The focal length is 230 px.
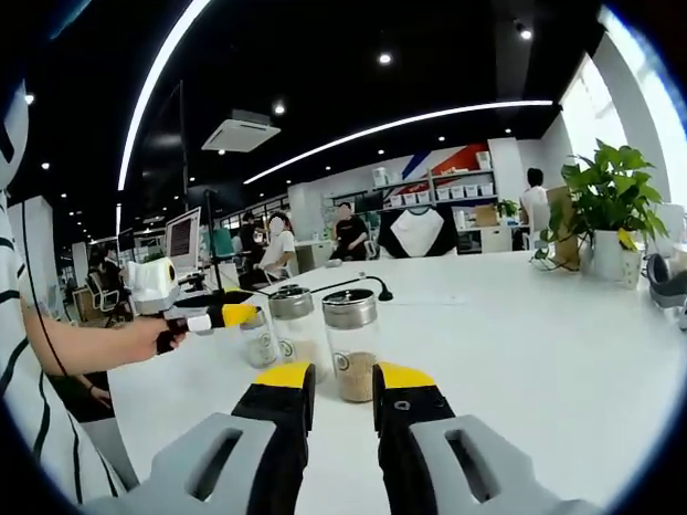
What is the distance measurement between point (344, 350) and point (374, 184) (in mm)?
5484

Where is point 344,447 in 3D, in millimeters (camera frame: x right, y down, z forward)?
(1, 172, 159)

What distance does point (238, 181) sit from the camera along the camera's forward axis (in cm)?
217.1

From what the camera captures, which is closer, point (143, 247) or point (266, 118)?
point (266, 118)

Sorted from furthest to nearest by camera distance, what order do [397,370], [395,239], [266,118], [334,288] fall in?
[266,118] → [395,239] → [334,288] → [397,370]

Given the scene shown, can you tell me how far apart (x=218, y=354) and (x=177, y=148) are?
3.65m

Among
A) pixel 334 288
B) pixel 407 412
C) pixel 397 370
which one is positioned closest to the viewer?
pixel 407 412

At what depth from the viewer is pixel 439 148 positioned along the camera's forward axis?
14.979ft

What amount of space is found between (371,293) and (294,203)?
18.907 feet

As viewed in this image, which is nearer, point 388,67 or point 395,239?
point 395,239

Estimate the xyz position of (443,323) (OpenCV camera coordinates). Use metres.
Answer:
(0.179, 0.118, 0.378)

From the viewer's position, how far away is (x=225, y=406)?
0.722 ft

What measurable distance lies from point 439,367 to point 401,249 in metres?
1.10

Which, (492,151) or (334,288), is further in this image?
(492,151)

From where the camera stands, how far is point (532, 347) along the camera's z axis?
0.738 ft

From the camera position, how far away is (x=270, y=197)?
5.67 m

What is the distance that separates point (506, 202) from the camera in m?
2.50

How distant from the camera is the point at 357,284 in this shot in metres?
0.77

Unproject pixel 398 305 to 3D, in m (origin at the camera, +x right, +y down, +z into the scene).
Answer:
(0.124, 0.109, 0.511)

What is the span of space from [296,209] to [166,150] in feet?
11.74

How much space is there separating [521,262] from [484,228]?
209.8 cm

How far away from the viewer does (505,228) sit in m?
2.25

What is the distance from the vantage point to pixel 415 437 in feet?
0.17
